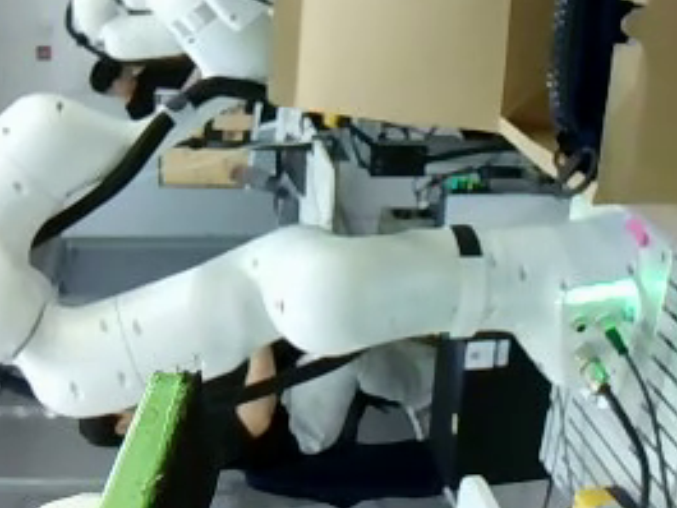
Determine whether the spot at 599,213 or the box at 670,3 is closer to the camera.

The box at 670,3.

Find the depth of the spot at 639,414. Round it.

94 cm.

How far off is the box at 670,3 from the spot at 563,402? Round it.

71 cm.

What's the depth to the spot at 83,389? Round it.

86 cm.

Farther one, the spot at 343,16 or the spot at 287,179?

The spot at 287,179.

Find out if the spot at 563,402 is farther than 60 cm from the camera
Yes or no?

Yes.

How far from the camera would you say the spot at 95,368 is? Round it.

86 cm.

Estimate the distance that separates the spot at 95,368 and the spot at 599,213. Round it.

55 cm.

